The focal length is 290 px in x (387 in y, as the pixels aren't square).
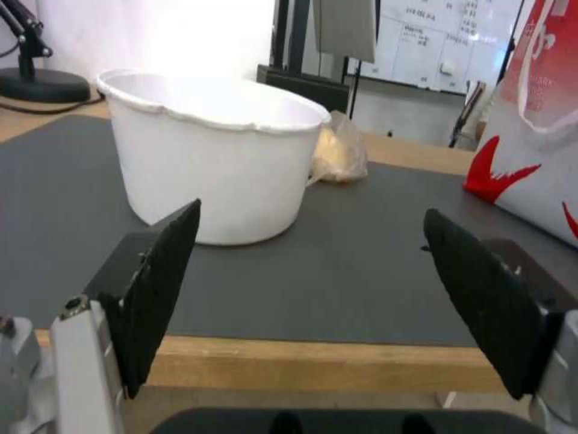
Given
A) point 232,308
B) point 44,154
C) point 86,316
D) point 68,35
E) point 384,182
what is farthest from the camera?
point 68,35

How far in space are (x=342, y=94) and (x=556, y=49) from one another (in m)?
0.37

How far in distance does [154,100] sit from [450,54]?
313.2 centimetres

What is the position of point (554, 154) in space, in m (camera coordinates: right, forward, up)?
(0.369, 0.402, 0.064)

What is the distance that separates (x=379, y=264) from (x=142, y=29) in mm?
703

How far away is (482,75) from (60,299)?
11.677 feet

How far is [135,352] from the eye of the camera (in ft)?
0.27

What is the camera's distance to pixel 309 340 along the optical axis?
213 mm

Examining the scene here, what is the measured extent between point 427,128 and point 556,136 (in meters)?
3.01

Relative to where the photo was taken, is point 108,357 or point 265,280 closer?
point 108,357

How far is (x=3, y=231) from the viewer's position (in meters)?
0.24

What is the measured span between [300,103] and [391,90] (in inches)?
114.11

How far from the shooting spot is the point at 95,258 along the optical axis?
0.23 m

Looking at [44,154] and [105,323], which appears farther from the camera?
[44,154]

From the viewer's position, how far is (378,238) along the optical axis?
34.3cm

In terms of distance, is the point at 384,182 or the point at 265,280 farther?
the point at 384,182

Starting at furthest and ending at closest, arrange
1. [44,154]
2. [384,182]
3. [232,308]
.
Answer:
[384,182]
[44,154]
[232,308]

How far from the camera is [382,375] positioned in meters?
0.22

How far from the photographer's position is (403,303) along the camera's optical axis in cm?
26.0

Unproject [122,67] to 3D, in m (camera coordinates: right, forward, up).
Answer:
(-0.410, 0.715, 0.276)

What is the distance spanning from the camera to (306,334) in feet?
0.71

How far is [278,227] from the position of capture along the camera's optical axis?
0.30 metres

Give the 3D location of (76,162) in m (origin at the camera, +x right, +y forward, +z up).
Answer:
(-0.263, 0.357, 0.050)
